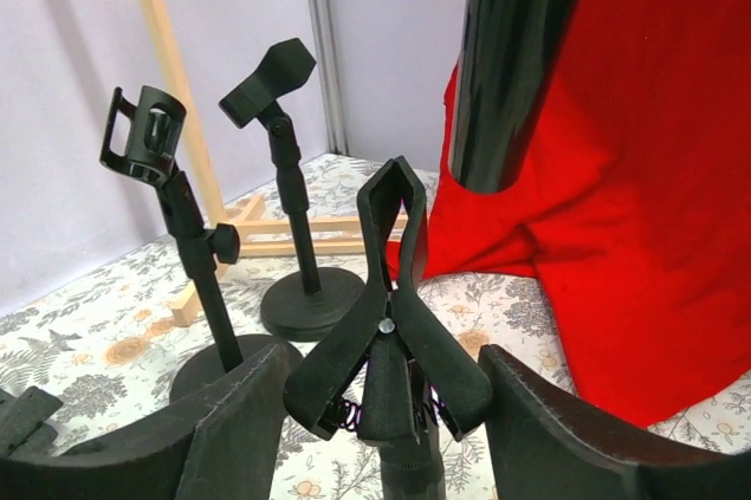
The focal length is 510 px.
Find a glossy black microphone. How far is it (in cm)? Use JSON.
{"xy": [506, 93], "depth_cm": 18.3}
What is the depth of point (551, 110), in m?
0.525
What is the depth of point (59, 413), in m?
0.421
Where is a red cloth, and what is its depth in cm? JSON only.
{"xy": [694, 208], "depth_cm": 46.1}
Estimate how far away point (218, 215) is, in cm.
58.3
